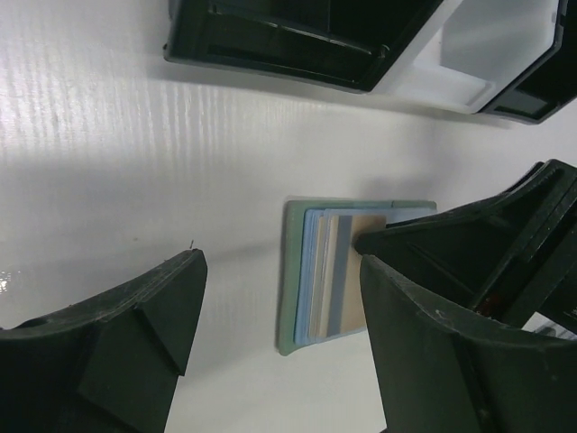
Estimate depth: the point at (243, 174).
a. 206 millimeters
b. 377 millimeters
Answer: a. 206 millimeters
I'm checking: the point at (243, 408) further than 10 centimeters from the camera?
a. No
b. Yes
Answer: b. Yes
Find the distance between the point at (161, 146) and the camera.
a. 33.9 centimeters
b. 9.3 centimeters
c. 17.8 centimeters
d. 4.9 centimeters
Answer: c. 17.8 centimeters
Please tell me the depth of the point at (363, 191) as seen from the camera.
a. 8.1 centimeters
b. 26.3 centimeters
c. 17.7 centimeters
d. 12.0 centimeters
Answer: b. 26.3 centimeters
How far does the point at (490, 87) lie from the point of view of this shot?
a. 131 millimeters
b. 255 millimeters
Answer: b. 255 millimeters
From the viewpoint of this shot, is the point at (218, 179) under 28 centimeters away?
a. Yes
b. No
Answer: a. Yes
